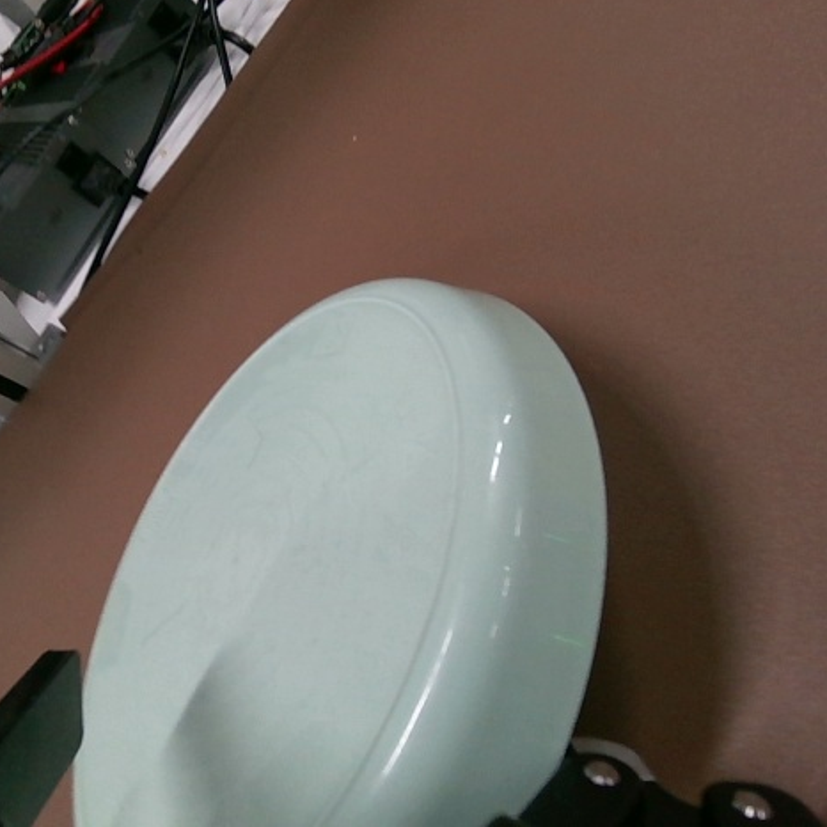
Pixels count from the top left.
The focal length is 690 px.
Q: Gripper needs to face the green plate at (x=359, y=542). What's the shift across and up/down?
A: Approximately 1.6 cm to the right and 4.0 cm up.
